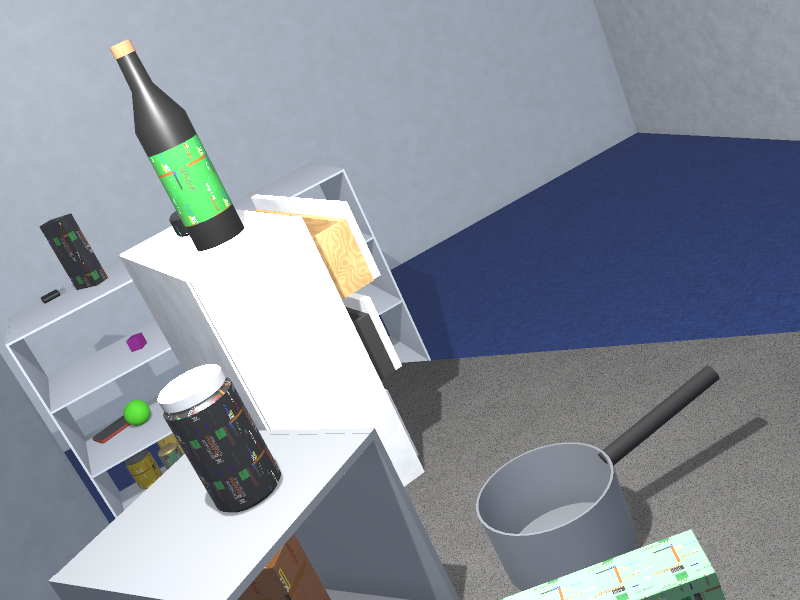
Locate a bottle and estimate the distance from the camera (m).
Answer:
(178, 157), 1.281 m

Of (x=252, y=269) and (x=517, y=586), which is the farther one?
(x=252, y=269)

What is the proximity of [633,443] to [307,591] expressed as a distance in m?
0.419

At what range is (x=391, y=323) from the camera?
105.40 inches

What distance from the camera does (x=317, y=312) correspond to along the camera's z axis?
51.28 inches

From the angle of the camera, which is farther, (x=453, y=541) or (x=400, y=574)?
(x=453, y=541)

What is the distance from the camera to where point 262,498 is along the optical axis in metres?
0.977

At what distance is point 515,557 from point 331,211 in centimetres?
57.0

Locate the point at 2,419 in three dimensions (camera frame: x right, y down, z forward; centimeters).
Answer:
(-105.4, 31.7, 246.7)

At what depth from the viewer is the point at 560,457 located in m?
1.171

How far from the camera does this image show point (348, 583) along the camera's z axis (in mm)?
1205

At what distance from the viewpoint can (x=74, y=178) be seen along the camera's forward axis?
394.9cm

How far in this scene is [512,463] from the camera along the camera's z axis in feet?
3.851

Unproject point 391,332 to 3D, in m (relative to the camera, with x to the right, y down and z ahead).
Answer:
(-0.025, 0.096, 2.736)

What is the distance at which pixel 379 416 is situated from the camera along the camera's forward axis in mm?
1372

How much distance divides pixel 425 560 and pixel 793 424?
19.38 inches

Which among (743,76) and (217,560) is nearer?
(217,560)

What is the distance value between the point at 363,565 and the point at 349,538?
44 millimetres
